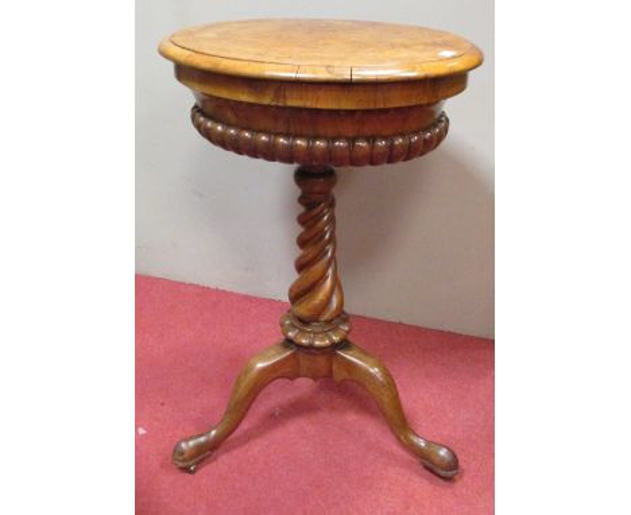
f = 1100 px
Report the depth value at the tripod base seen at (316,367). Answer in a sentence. Judging by eye, the tripod base seen at (316,367) is 6.2 feet from the camera.
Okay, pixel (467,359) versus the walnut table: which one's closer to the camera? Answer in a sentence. Comparing pixel (467,359) with the walnut table, the nearer to the camera is the walnut table.
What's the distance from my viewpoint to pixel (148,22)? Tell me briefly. The range from the camera to pixel (148,22) is 7.5 feet.
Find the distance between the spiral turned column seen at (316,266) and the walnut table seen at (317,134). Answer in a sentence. In the real scene, the spiral turned column seen at (316,266) and the walnut table seen at (317,134) are separated by 1.1 feet, point to point.
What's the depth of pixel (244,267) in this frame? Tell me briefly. From the lens, pixel (244,267) is about 8.0 feet away.
